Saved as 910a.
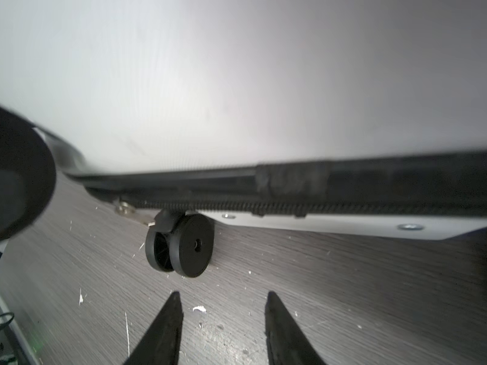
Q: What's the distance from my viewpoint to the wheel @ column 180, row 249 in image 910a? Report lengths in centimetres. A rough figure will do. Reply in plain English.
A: The wheel @ column 180, row 249 in image 910a sits about 17 centimetres away.
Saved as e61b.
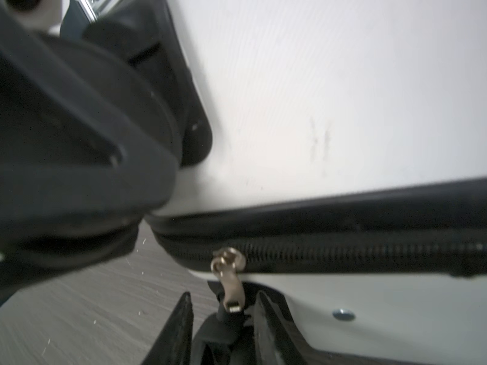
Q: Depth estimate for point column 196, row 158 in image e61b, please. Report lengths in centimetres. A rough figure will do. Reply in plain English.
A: 8 centimetres.
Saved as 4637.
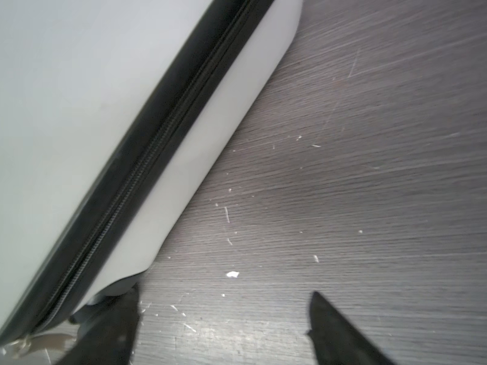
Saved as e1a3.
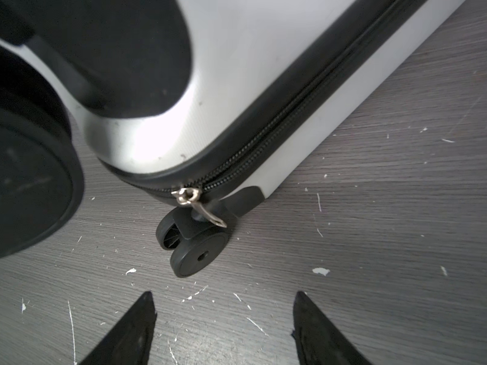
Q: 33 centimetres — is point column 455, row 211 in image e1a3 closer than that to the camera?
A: yes
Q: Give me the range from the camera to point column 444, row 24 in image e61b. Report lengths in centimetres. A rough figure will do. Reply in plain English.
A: Roughly 5 centimetres.
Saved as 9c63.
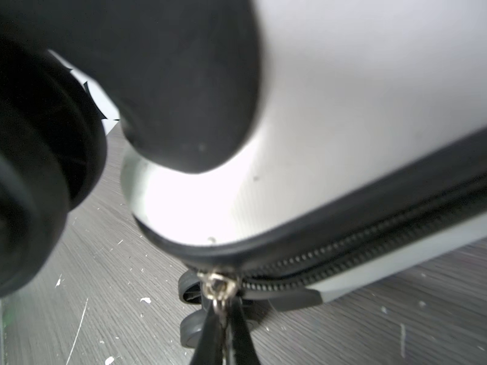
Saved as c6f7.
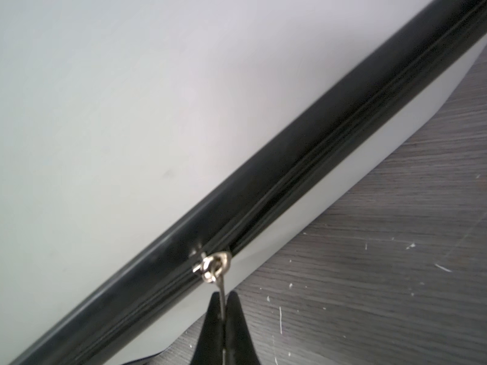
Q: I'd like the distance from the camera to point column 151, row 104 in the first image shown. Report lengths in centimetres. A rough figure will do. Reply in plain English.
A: Around 5 centimetres.
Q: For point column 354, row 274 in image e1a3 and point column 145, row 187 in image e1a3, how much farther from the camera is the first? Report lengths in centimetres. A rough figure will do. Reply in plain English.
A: Point column 354, row 274 in image e1a3 sits 8 centimetres further back.
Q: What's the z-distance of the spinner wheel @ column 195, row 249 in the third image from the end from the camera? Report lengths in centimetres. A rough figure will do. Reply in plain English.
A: That's 17 centimetres.
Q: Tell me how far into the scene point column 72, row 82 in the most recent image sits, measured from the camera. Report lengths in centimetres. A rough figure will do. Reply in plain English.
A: I'd say 4 centimetres.
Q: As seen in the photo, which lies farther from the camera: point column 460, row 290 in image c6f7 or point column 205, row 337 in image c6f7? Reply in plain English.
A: Probably point column 460, row 290 in image c6f7.
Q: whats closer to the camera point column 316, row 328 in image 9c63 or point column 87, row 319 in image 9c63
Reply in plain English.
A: That would be point column 316, row 328 in image 9c63.
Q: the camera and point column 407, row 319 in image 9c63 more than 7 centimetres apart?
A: yes
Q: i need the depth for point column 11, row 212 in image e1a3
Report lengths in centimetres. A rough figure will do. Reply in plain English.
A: I'd say 6 centimetres.
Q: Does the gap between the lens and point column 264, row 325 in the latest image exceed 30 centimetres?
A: no
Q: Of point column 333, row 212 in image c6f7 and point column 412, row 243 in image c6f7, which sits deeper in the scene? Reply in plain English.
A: Point column 333, row 212 in image c6f7 is farther.
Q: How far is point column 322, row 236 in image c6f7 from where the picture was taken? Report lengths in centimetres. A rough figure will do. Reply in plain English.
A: 17 centimetres or so.
